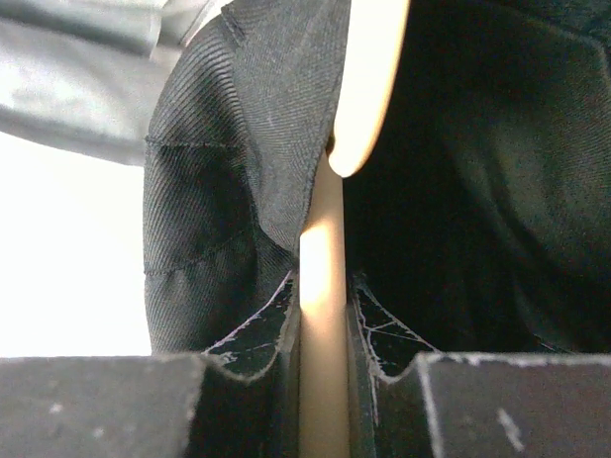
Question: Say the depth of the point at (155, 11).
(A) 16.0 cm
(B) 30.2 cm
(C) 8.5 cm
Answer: B

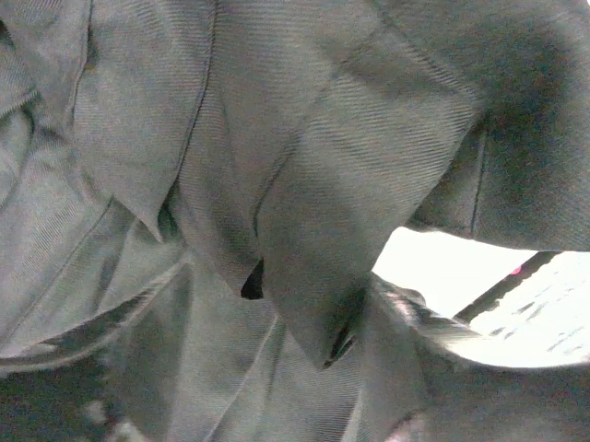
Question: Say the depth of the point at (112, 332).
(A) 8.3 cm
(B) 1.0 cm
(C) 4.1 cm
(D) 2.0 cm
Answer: A

